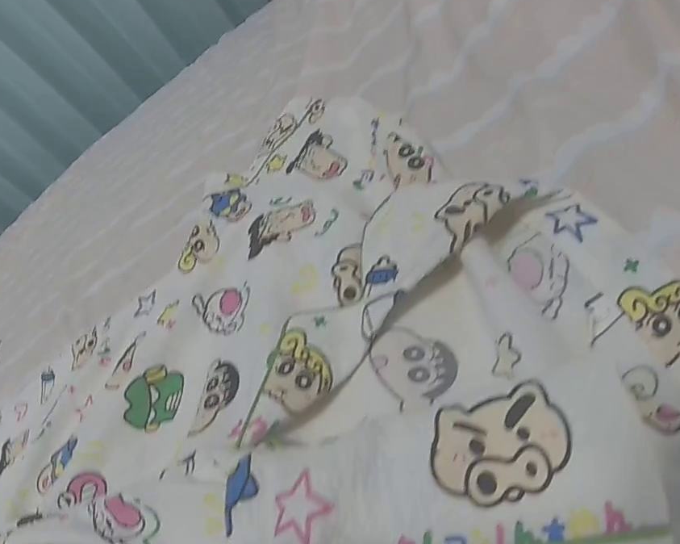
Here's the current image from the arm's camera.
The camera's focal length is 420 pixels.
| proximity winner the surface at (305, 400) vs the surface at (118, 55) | The surface at (305, 400). |
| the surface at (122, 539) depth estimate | 0.174 m. |
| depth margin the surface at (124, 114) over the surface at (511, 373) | 1.209 m. |
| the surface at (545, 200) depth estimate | 0.231 m. |
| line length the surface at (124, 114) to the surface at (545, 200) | 1.538 m. |
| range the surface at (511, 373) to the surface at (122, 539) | 0.217 m. |
